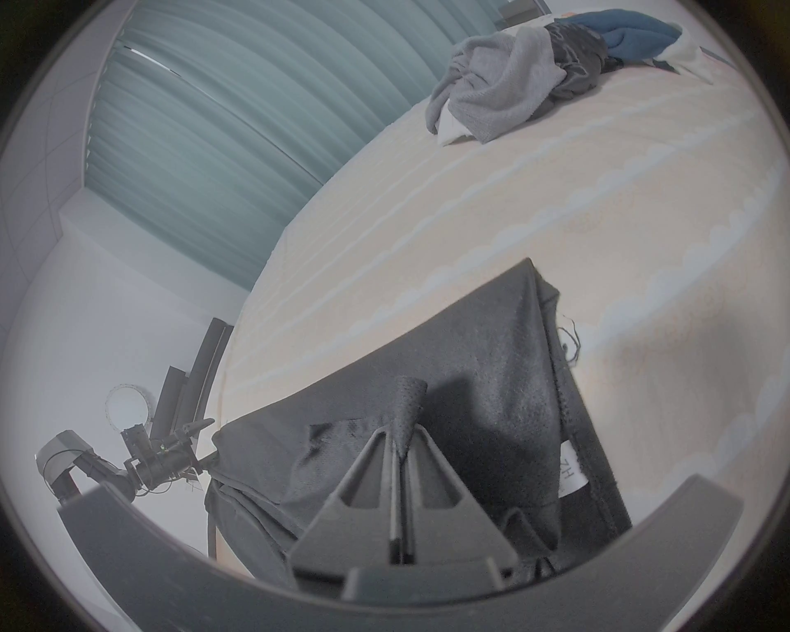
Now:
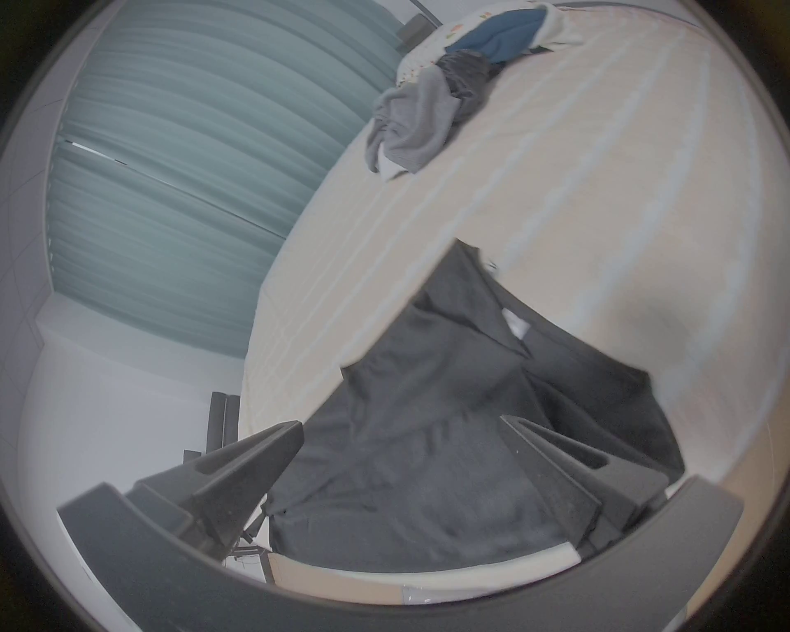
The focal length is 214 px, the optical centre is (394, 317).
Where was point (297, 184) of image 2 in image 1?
[352, 134]
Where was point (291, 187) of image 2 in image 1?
[344, 136]
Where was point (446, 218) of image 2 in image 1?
[514, 216]
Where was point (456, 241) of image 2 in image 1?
[526, 264]
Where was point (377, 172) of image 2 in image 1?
[435, 132]
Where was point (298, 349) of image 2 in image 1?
[283, 317]
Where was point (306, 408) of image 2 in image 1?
[267, 393]
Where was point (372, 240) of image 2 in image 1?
[400, 214]
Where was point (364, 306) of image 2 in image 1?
[358, 302]
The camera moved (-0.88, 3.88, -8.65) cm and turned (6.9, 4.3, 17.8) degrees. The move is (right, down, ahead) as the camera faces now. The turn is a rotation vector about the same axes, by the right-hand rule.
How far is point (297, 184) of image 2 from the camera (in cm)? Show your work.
In image 1: (352, 134)
Lens distortion: too large to triangulate
Depth by eye: about 122.9 cm
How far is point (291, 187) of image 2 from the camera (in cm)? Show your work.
In image 1: (344, 136)
Lens distortion: too large to triangulate
Depth by eye: about 122.9 cm
